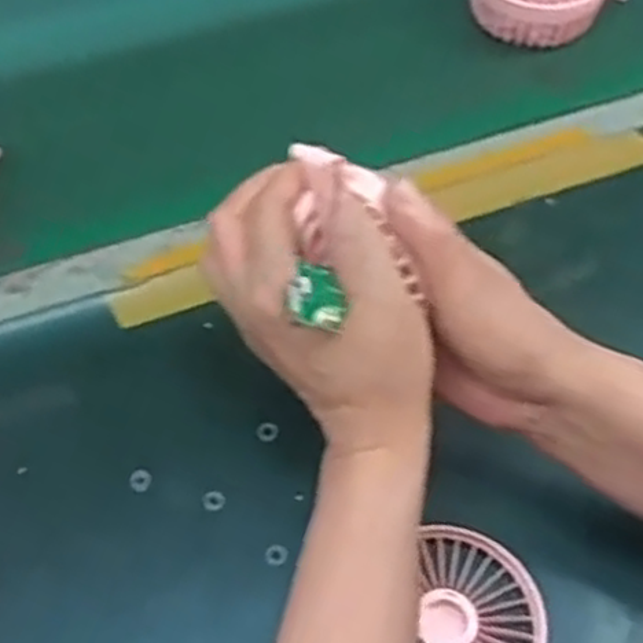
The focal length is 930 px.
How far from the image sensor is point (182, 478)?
1.553ft

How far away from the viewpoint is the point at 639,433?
406 millimetres

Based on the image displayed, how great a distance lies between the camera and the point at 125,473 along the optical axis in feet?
1.55

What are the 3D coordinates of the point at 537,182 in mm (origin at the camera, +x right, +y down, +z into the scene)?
(133, -85, 592)

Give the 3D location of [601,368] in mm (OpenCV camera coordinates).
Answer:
(118, 21, 405)

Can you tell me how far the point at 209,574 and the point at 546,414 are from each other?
178mm

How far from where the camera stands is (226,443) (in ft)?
1.59

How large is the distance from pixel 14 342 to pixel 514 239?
296 mm

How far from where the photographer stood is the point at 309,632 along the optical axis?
363 mm

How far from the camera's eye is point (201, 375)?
504mm

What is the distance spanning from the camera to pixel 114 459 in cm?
47.6

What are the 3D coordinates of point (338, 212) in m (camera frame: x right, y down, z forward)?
(0.006, -0.044, 0.383)

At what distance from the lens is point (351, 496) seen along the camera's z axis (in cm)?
37.7

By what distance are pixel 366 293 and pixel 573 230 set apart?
9.29 inches

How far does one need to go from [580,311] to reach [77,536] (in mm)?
304

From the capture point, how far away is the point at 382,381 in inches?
14.89

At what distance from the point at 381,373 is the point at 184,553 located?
152 millimetres
